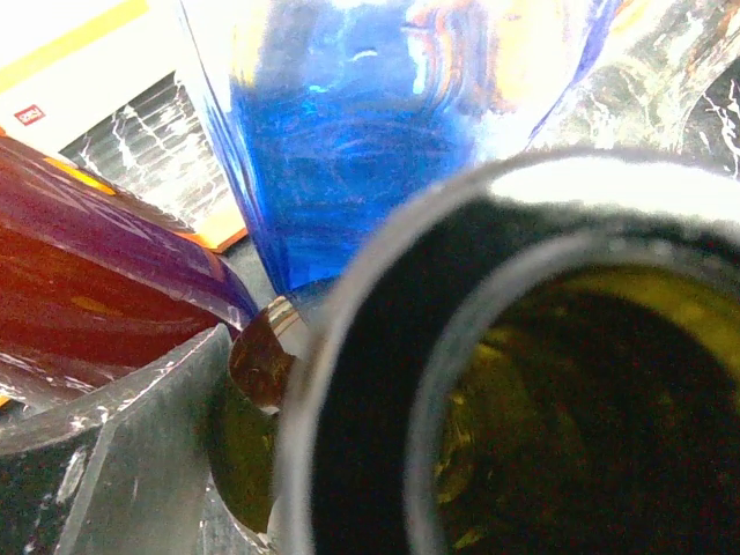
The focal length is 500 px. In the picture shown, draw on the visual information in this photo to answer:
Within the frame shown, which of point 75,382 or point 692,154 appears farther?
point 692,154

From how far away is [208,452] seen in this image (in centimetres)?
11.2

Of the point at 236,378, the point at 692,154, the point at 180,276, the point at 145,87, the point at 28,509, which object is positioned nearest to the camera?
the point at 28,509

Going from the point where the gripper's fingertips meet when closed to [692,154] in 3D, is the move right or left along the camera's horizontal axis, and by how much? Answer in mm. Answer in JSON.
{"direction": "right", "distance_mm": 238}

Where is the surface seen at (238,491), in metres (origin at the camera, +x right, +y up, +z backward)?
(-0.029, -0.047, -0.108)

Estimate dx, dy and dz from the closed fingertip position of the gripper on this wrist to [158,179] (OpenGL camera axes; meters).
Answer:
(-0.133, 0.082, -0.172)

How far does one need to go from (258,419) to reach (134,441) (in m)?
0.04

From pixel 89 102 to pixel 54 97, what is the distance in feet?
0.08

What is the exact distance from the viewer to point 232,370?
0.12m

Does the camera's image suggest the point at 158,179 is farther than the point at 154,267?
Yes

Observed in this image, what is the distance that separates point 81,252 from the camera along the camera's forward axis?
0.324 feet

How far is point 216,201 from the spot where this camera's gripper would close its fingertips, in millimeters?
210

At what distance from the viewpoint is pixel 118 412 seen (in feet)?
0.28

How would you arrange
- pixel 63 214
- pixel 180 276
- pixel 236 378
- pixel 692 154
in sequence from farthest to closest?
pixel 692 154 > pixel 180 276 > pixel 236 378 > pixel 63 214

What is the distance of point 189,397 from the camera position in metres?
0.10

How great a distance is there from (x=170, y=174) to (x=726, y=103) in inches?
16.05

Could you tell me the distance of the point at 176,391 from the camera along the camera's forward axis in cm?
9.9

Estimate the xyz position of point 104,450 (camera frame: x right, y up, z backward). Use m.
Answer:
(-0.038, -0.024, -0.070)

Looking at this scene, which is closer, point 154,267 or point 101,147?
point 154,267

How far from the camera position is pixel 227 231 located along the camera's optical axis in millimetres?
310

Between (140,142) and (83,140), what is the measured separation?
3.4cm

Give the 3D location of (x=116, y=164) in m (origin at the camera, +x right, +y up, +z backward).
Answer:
(-0.164, 0.073, -0.320)

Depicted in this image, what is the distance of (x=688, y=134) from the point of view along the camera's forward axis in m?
0.37

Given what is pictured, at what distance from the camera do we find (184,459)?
0.10m

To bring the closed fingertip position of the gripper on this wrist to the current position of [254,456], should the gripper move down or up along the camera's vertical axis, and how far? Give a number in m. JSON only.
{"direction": "down", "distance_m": 0.020}

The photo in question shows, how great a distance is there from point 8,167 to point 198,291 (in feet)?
0.26
